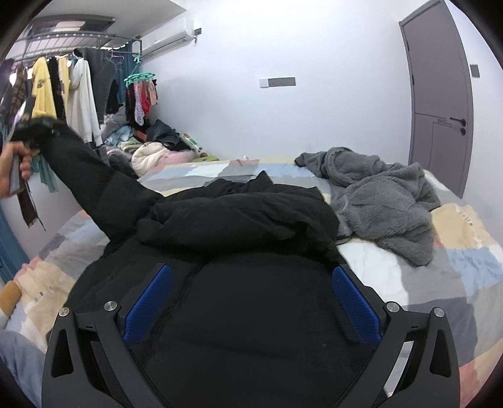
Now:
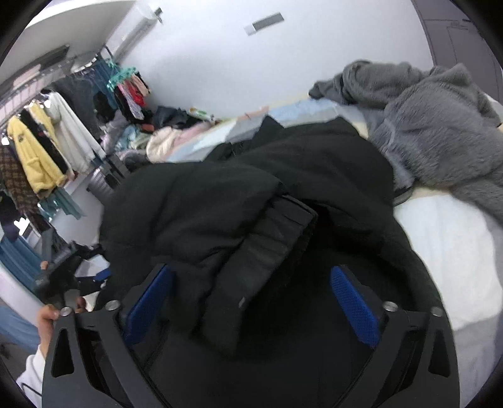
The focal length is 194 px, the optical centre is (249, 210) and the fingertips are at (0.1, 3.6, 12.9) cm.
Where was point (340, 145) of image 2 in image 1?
[315, 203]
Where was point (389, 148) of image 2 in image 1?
[341, 212]
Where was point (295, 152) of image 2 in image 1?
[289, 201]
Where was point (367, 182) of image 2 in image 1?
[324, 224]
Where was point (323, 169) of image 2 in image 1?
[305, 212]
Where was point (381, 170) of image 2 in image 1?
[334, 221]
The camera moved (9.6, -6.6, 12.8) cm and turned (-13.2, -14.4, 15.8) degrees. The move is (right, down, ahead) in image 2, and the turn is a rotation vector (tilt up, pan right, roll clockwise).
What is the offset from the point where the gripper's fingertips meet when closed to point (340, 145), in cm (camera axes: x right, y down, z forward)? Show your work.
Match in image 1: (315, 203)
Lens distortion: too large to triangulate
Estimated depth ≈ 16.2 cm
Right of the camera ≈ 8.7 cm
Down from the camera ≈ -6.2 cm
From the fingertips = (right, down, depth) − fingertips = (8.7, -6.2, 16.2) − (0.1, 3.6, 12.9) = (8.6, -9.8, 3.3) cm
Between the fingers? no
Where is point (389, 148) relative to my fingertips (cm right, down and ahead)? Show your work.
Match in image 1: (341, 212)
Lens distortion: too large to triangulate
Estimated depth ≈ 20.4 cm
Right of the camera ≈ 19.3 cm
Down from the camera ≈ -8.5 cm
From the fingertips = (right, down, depth) − fingertips = (19.3, -8.5, 20.4) − (0.1, 3.6, 12.9) = (19.2, -12.1, 7.5) cm
Between the fingers? no
